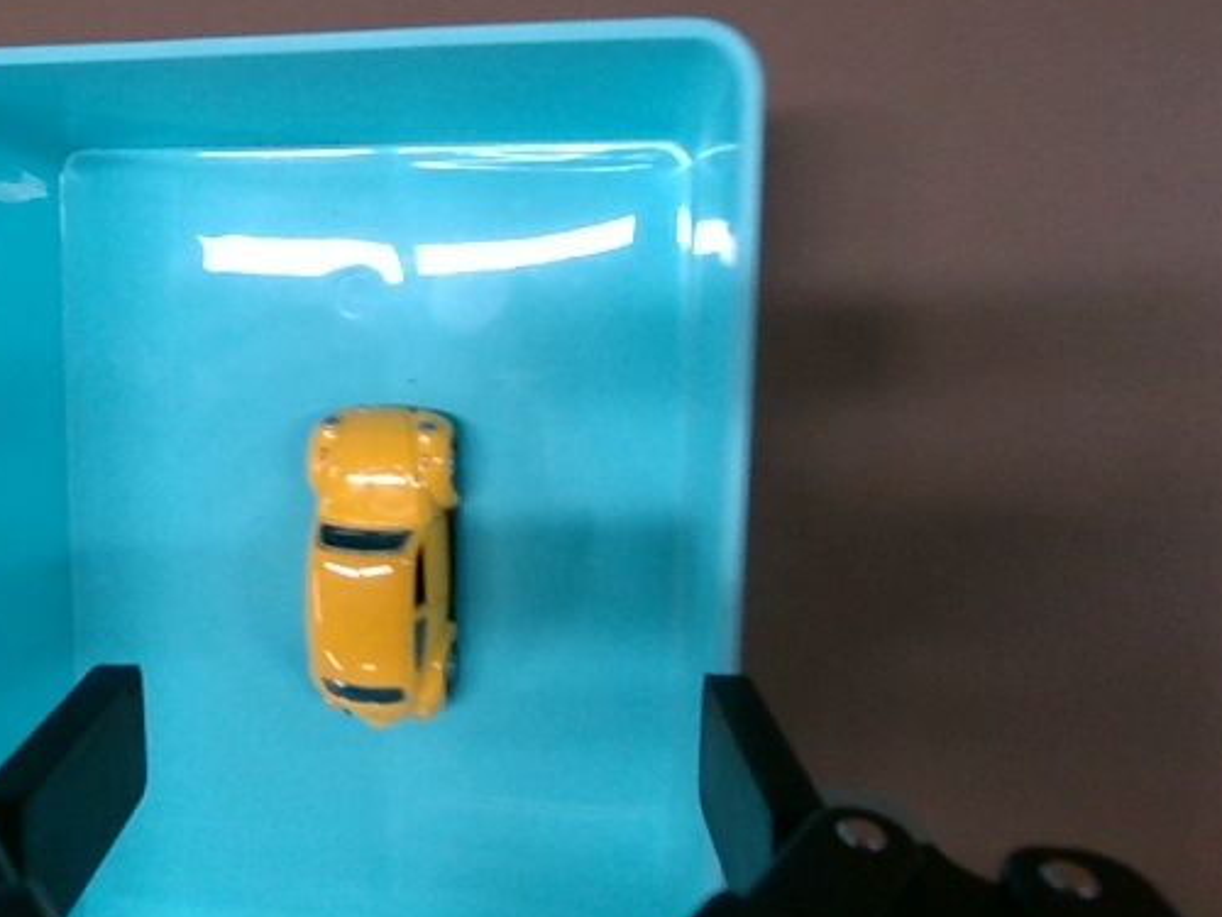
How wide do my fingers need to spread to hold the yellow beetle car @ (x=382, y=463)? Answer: approx. 46 millimetres
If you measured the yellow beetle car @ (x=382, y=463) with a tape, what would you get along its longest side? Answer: approx. 101 millimetres
